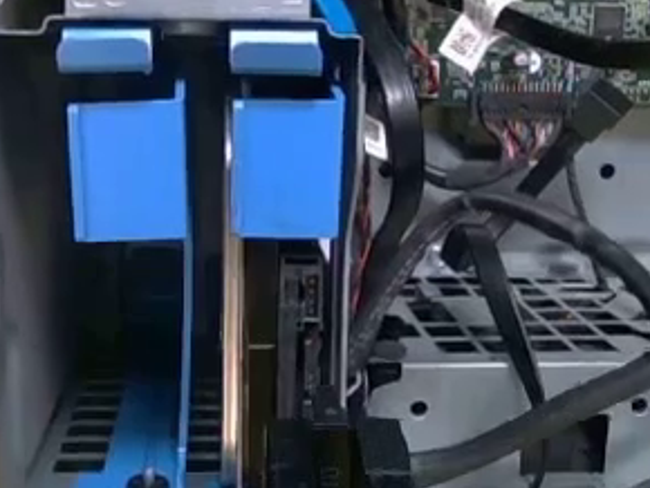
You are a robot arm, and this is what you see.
Question: How far does point (175, 473) lie from the point of view of this shot?
Answer: Roughly 21.4 cm.

Question: Estimate how far from the lens point (442, 372) is.
Answer: Roughly 23.9 cm.

Question: What's the depth to point (458, 477)?
Answer: Roughly 22.8 cm.

Question: Compute the depth difference, point (561, 68) minus point (178, 32).
Answer: Roughly 14.3 cm.

Question: How far away from the viewer does point (592, 5) sit?
Answer: Roughly 30.0 cm.

Question: For this image, determine the depth of point (621, 182).
Answer: Roughly 33.0 cm.

